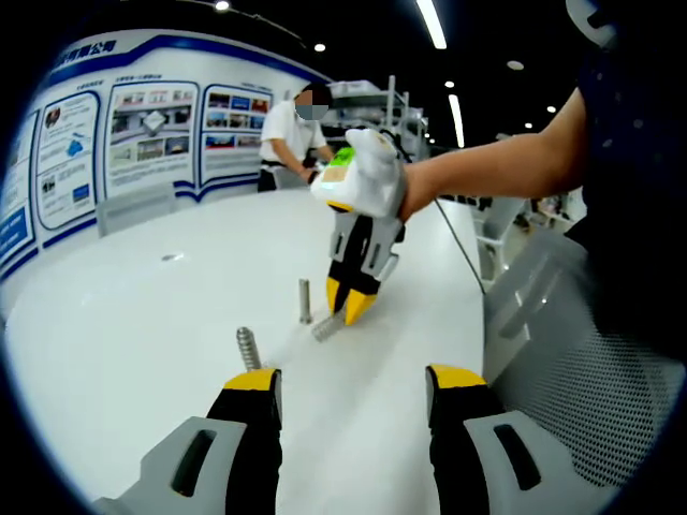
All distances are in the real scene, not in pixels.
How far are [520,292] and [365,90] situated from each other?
266.7 cm

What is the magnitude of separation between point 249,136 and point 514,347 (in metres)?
2.748

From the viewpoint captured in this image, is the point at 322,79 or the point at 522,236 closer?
the point at 322,79

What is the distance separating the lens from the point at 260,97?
196.0cm

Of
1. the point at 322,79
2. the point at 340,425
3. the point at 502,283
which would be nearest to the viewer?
the point at 340,425

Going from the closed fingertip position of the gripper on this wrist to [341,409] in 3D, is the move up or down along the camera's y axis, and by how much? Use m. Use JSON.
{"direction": "down", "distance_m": 0.067}

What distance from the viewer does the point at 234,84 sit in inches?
63.11

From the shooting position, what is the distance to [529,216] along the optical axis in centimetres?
400.8

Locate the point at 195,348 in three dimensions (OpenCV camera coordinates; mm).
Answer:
(-174, 96, 202)

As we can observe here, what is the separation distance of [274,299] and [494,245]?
3.351 ft

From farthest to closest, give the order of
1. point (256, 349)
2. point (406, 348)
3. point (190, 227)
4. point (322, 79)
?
1. point (322, 79)
2. point (190, 227)
3. point (406, 348)
4. point (256, 349)

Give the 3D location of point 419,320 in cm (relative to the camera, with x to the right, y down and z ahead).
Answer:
(9.2, 7.6, 28.6)

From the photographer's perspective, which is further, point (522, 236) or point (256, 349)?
point (522, 236)

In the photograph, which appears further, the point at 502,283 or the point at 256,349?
the point at 502,283

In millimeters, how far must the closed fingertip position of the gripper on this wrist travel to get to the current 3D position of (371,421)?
86

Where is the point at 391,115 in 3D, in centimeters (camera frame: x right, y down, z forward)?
(40.8, -145.8, 187.6)

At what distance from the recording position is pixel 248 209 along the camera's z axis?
822 millimetres

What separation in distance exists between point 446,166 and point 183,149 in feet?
7.460

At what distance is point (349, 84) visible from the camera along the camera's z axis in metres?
2.071

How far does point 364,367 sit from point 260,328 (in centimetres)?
13.0

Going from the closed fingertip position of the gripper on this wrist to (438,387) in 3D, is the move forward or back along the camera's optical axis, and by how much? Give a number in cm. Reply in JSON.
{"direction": "back", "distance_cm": 3.6}

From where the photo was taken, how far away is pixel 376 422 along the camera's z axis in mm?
156

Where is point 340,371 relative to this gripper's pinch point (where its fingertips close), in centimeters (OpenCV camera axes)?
(-1.2, 4.8, 9.1)

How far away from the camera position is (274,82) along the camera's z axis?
200.8cm

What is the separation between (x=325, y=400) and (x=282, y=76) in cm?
322.4

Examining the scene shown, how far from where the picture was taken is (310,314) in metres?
0.267

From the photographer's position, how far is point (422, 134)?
3.284 metres
